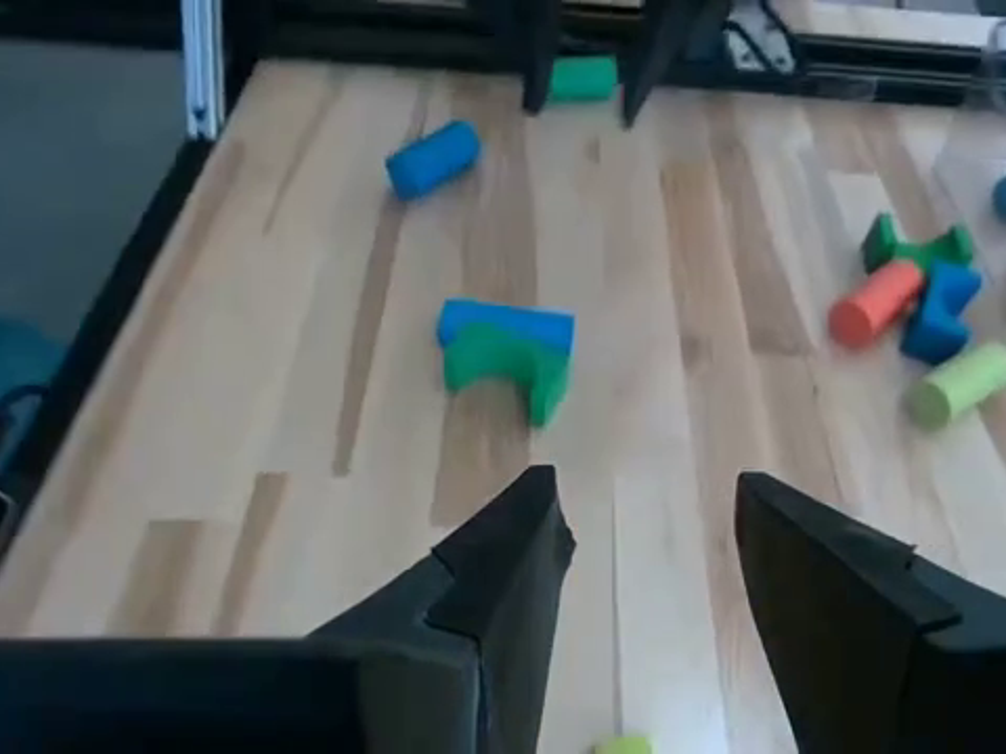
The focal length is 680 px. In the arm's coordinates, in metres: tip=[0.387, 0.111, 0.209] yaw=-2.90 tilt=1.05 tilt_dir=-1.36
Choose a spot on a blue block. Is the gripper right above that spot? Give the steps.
Blue block: at (543, 325)
Where the gripper would land: below the picture
Error right in the picture ≈ -0.026 m
Error up in the picture ≈ 0.215 m
Picture right, in the arm's axes = (cos(yaw), sin(yaw)) = (cos(-2.90), sin(-2.90)) = (-0.971, -0.239)
Picture up, in the arm's axes = (-sin(yaw), cos(yaw)) = (0.239, -0.971)
Move = error right × picture right + error up × picture up = -0.026 × (-0.971, -0.239) + 0.215 × (0.239, -0.971) = (0.077, -0.203) m
Goal = tip + move = (0.387, 0.111) + (0.077, -0.203) = (0.464, -0.092) m
Length of the move = √(0.077² + (-0.203)²) = 0.217 m
Lined up (within 0.02 m)? 0.217 ≥ 0.02, so no
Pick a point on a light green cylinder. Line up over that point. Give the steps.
Light green cylinder: at (977, 373)
Where the gripper would land: below the picture
Error right in the picture ≈ 0.218 m
Error up in the picture ≈ 0.190 m
Picture right, in the arm's axes = (cos(yaw), sin(yaw)) = (cos(-2.90), sin(-2.90)) = (-0.971, -0.239)
Picture up, in the arm's axes = (-sin(yaw), cos(yaw)) = (0.239, -0.971)
Move = error right × picture right + error up × picture up = 0.218 × (-0.971, -0.239) + 0.190 × (0.239, -0.971) = (-0.166, -0.237) m
Goal = tip + move = (0.387, 0.111) + (-0.166, -0.237) = (0.221, -0.126) m
Length of the move = √((-0.166)² + (-0.237)²) = 0.289 m
Lined up before moving (within 0.02 m)? 0.289 ≥ 0.02, so no
